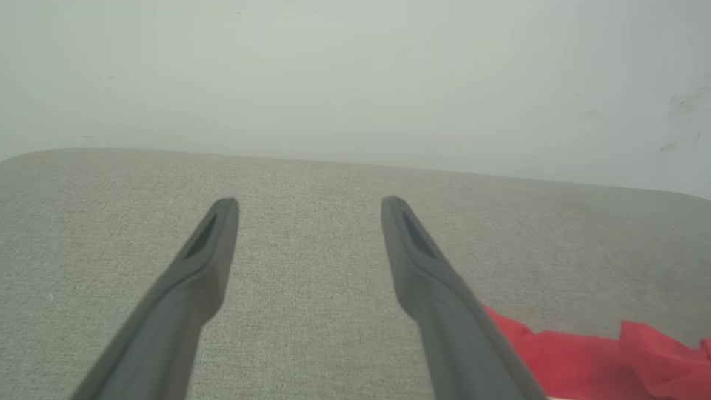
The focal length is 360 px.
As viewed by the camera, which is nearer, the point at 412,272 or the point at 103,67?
the point at 412,272

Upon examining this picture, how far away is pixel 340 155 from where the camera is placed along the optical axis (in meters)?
0.687

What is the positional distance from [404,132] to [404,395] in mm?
507

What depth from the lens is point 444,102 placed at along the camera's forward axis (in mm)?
656

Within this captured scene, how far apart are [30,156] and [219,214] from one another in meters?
0.525

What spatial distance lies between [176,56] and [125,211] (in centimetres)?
33.3

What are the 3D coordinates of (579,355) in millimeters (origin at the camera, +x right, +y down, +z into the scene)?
(140, 98, 244)

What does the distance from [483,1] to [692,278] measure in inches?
17.97

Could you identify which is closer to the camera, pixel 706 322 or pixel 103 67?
pixel 706 322

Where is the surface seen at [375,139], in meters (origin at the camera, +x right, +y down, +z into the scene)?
(0.037, -0.114, 0.678)

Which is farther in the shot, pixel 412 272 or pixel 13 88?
pixel 13 88

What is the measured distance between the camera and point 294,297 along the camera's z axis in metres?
0.287

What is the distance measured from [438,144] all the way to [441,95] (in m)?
0.094

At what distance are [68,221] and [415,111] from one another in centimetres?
53.8

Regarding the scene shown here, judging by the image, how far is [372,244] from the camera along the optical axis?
0.354m

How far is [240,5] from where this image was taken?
52.9cm

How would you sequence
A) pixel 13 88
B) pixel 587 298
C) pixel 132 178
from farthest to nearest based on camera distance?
pixel 13 88, pixel 132 178, pixel 587 298

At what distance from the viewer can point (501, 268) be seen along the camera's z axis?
0.355m

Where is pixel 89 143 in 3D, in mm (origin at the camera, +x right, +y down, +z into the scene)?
(-488, -104, 620)

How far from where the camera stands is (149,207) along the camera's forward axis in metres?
0.353

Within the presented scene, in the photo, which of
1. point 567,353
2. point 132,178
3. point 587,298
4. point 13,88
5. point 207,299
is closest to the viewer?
point 207,299

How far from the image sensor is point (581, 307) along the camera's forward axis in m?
0.330

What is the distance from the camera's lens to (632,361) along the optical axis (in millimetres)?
256
